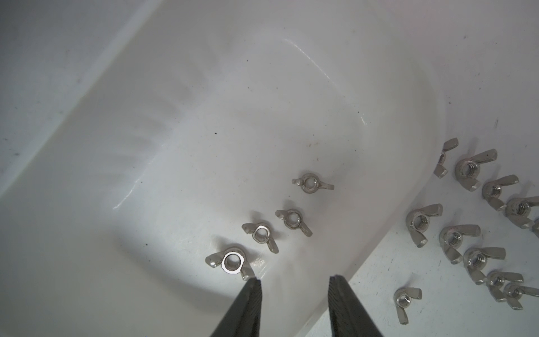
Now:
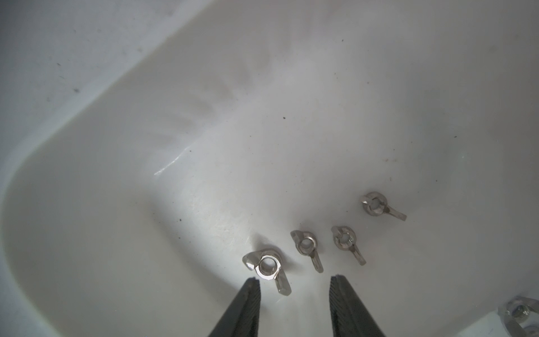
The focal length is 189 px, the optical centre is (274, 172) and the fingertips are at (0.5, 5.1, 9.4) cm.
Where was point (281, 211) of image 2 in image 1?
[233, 212]
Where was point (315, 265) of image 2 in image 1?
[271, 248]
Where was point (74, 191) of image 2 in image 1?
[39, 242]
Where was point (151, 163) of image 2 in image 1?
[107, 200]
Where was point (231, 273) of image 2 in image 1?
[204, 279]
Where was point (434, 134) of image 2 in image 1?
[342, 112]
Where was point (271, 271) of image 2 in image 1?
[237, 265]
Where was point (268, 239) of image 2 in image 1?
[228, 239]
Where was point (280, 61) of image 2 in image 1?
[199, 88]
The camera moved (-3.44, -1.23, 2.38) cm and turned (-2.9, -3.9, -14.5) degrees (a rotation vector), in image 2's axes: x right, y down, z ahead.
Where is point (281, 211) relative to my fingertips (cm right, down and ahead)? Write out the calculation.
Same point in image 1: (233, 212)
Lens distortion: small
Without the rotation = (233, 212) rotated by (2.9, 3.9, 14.5) degrees = (239, 192)
Shift in x = 239 - 281 = -42 px
Pixels from centre = 239 - 274 = -35 px
Depth = (focal length × move right - pixels from centre × move ahead) / shift = (189 × (-3.44) - (-35) × 2.38) / (-42) = (-650.16 - (-83.3)) / (-42) = -566.86 / (-42) = 13.5 cm
Right of the camera ≈ 0.5 cm
Down from the camera ≈ 2.6 cm
Offset = (right, down, depth) - fingertips = (0.5, 2.6, 13.5) - (0.5, 5.1, 9.4) = (0.0, -2.5, 4.1) cm
Between the fingers? no
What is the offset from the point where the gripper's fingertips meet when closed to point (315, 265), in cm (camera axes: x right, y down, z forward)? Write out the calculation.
Same point in image 1: (271, 248)
Lens distortion: small
Without the rotation = (271, 248) rotated by (2.9, 3.9, 14.5) degrees = (266, 236)
Shift in x = 266 - 315 = -49 px
Pixels from centre = 266 - 274 = -8 px
Depth = (focal length × move right - pixels from centre × move ahead) / shift = (189 × (-3.44) - (-8) × 2.38) / (-49) = (-650.16 - (-19.04)) / (-49) = -631.12 / (-49) = 12.9 cm
Right of the camera ≈ 2.9 cm
Down from the camera ≈ 5.9 cm
Offset = (right, down, depth) - fingertips = (2.9, 5.9, 12.9) - (0.5, 5.1, 9.4) = (2.4, 0.8, 3.5) cm
Between the fingers? no
